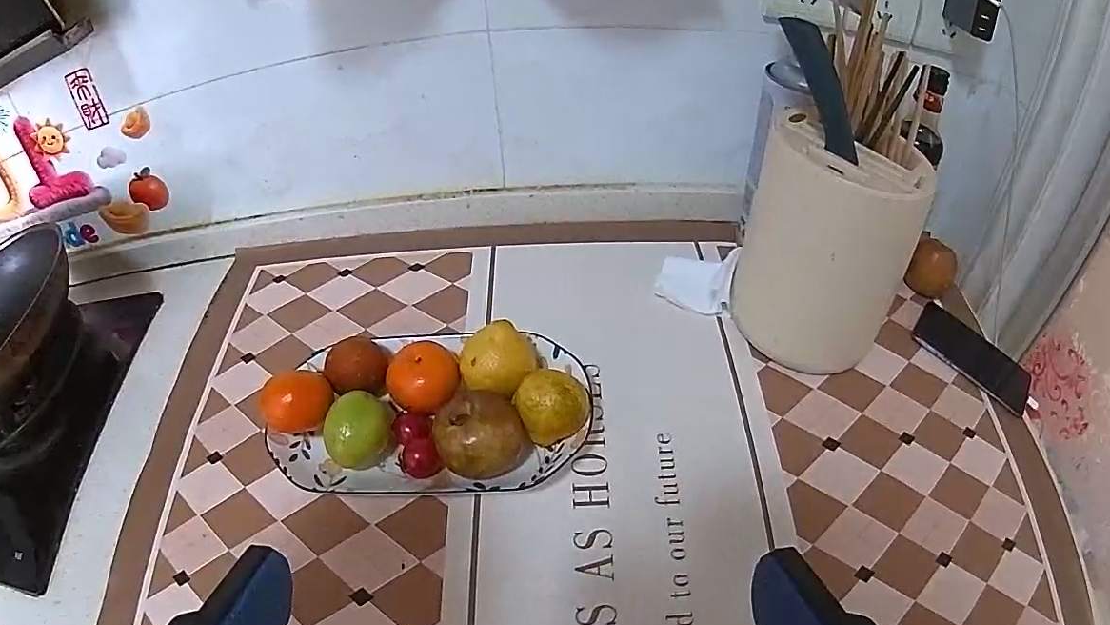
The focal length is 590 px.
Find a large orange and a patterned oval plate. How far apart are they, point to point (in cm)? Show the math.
Large orange: at (426, 373), depth: about 46.2 cm
Patterned oval plate: at (298, 455), depth: about 46.4 cm
Gap across the image: about 12.9 cm
Depth gap = 46.4 - 46.2 = 0.2 cm
Straight-line distance = sqrt(gap across the image^2 + depth gap^2) = sqrt(12.9^2 + 0.2^2) = 12.9 cm
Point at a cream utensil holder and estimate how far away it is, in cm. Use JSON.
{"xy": [833, 231], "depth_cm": 38.7}
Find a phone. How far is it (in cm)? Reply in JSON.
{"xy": [943, 335], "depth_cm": 50.4}
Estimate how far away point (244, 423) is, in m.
0.508
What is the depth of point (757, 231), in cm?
46.6
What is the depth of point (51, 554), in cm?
41.9
